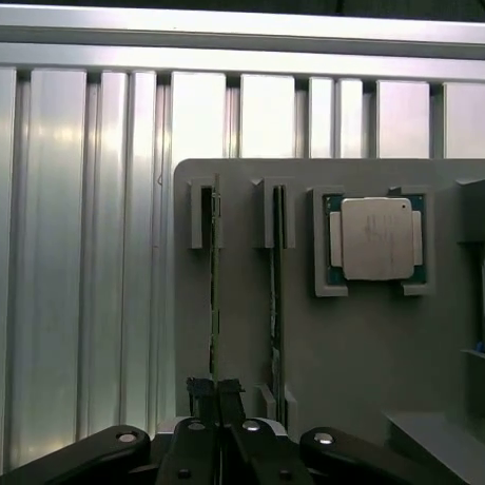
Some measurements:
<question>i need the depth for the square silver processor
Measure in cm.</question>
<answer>21.5 cm.</answer>
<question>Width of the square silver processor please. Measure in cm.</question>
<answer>4.8 cm.</answer>
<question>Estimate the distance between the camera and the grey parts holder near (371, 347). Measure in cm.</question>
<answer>22.6 cm.</answer>
